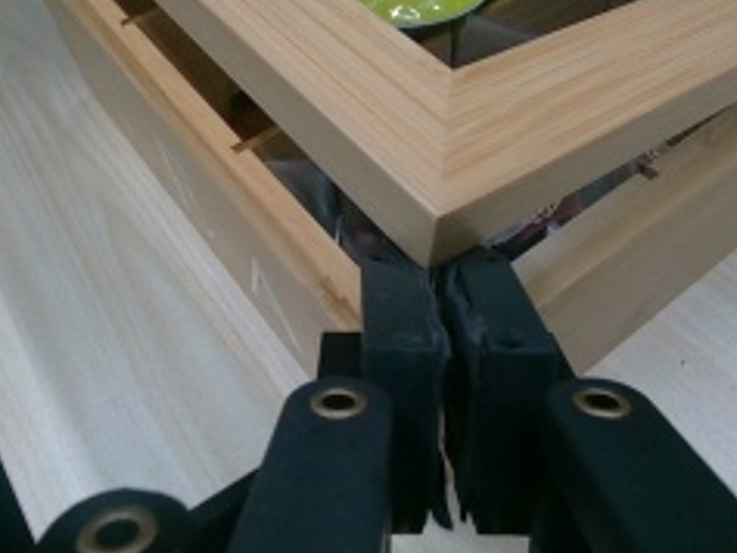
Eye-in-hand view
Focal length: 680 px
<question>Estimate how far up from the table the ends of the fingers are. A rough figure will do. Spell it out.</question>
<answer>ten centimetres</answer>
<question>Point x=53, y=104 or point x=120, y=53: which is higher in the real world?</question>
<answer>point x=120, y=53</answer>
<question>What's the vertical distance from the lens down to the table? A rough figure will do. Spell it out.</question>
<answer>twenty centimetres</answer>
